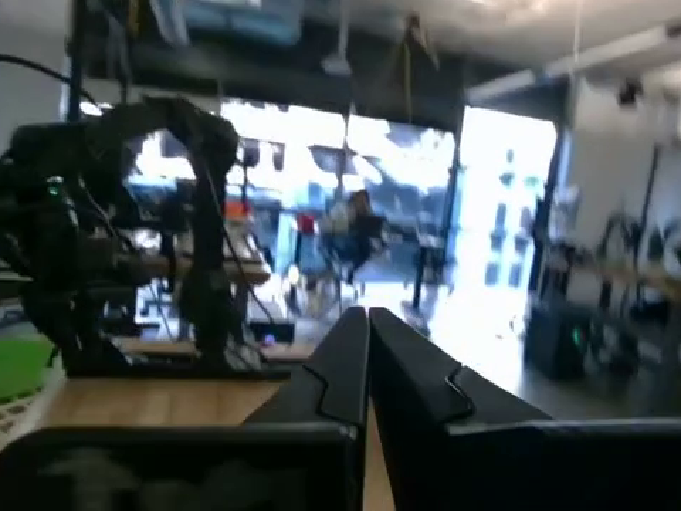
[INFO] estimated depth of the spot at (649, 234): 375.8 centimetres
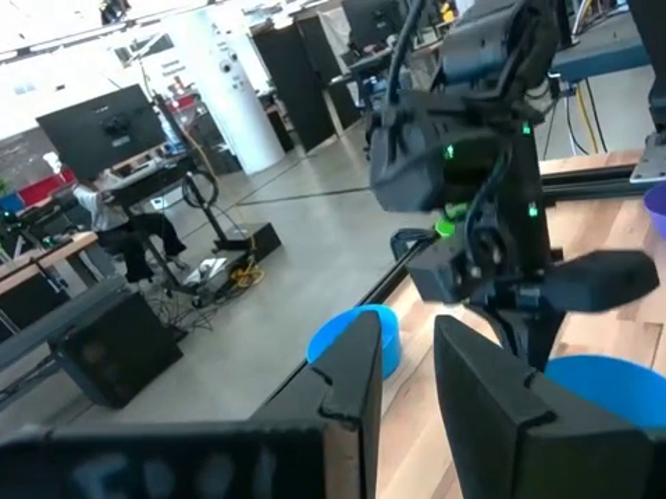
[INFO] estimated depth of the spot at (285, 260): 340.2 centimetres
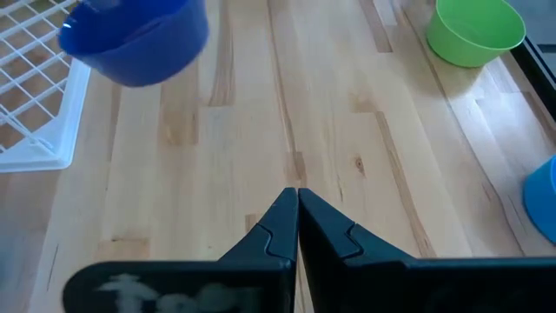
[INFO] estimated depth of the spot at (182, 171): 28.6 centimetres
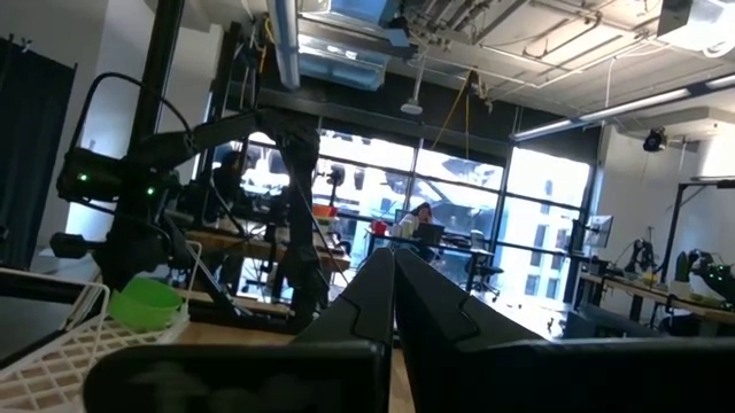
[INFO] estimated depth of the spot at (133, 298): 65.3 centimetres
